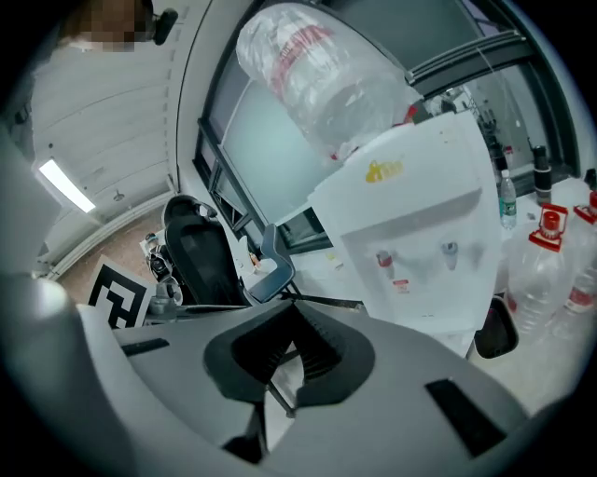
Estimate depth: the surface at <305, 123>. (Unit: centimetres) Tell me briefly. Depth: 25.0 centimetres.
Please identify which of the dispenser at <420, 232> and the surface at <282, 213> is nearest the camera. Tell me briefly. Should be the dispenser at <420, 232>.
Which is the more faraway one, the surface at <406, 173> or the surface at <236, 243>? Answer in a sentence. That's the surface at <236, 243>.
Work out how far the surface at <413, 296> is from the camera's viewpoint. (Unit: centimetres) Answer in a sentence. The camera is 25.6 centimetres from the surface at <413, 296>.
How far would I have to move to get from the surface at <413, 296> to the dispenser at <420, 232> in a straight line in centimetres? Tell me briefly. Close to 17.8 centimetres.
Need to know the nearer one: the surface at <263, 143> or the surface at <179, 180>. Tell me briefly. The surface at <263, 143>, it seems.
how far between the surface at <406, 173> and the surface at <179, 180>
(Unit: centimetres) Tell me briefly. Roughly 372.5 centimetres in a straight line.
